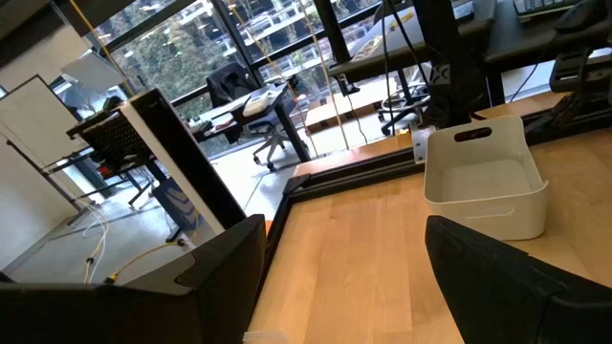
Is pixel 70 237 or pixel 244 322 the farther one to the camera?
pixel 70 237

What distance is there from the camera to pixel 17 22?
310.7 centimetres

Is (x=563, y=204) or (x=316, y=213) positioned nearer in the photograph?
(x=563, y=204)

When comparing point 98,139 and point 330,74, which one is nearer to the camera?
point 330,74

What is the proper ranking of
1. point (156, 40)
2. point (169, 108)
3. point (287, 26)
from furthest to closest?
point (156, 40), point (287, 26), point (169, 108)

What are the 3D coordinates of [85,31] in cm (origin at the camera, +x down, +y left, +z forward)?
(-149.6, 231.1, 316.6)

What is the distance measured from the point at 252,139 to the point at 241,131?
28.8 centimetres

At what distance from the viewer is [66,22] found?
3119 mm

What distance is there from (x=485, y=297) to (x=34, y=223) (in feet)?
18.11

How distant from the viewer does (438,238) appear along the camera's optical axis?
95mm

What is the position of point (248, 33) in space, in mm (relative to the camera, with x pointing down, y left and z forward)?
(-1450, 623, 3151)

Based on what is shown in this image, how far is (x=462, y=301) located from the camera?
83 mm

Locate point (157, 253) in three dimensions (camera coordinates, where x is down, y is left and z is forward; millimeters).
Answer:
(685, 1331, 2700)

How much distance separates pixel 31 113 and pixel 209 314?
4.58 m

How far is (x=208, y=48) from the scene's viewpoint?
329.0cm

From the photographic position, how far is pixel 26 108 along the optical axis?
3.37 meters

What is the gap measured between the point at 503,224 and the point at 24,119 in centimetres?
462.3

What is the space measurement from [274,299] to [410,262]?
213mm

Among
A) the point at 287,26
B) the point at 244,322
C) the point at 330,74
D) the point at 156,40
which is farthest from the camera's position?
the point at 156,40

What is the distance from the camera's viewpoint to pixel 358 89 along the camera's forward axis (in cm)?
105.2

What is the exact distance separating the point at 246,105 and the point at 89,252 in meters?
2.69

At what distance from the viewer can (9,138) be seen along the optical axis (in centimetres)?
351.5

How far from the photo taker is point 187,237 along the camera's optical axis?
272.4 cm
